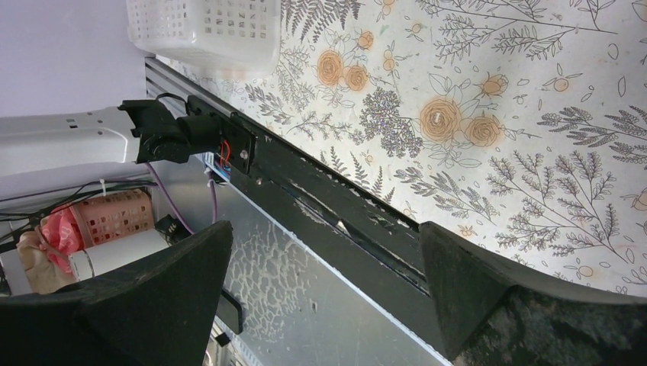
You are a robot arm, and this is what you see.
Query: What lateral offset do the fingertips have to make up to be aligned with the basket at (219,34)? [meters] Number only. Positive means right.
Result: -0.126
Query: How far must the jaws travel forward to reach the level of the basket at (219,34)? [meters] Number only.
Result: 0.305
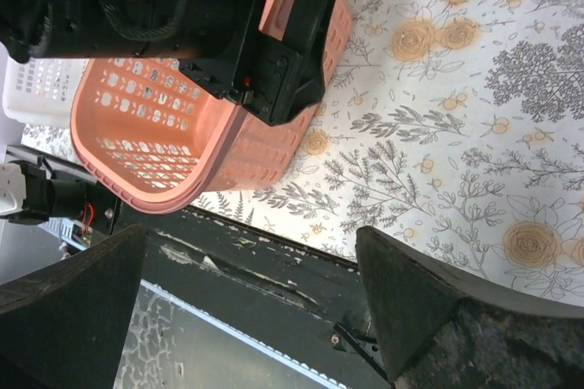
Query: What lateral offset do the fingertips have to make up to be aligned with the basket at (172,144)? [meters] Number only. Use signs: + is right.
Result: -0.101
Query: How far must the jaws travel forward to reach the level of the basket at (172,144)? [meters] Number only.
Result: 0.260
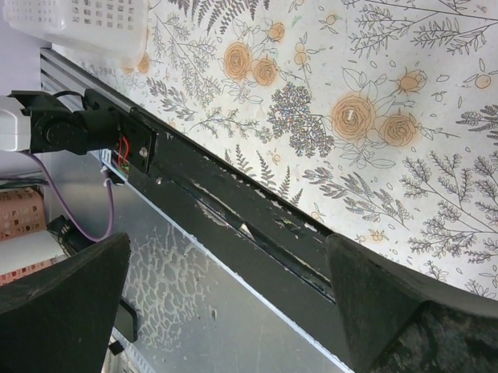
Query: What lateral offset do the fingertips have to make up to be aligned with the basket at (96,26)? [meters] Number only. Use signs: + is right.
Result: -0.175
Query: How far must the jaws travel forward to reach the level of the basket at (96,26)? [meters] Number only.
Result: 0.384
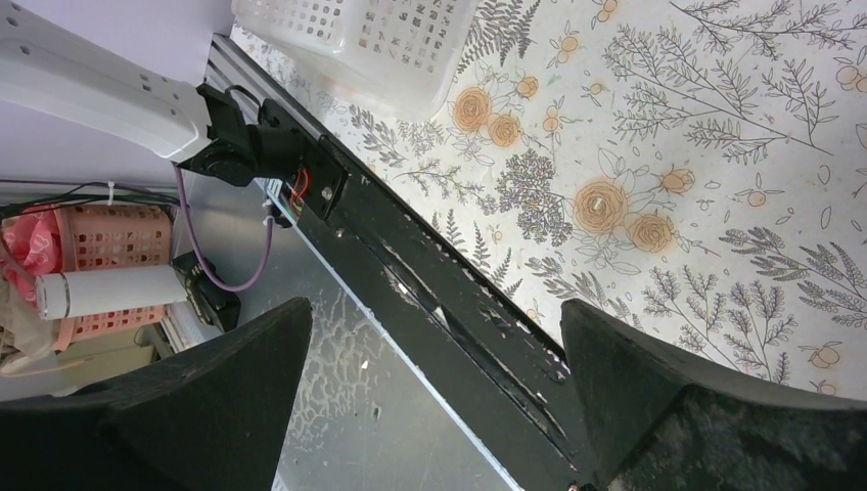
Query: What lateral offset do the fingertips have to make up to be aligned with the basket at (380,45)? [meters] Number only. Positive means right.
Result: -0.047
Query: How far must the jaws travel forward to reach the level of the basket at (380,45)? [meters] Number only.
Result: 0.287
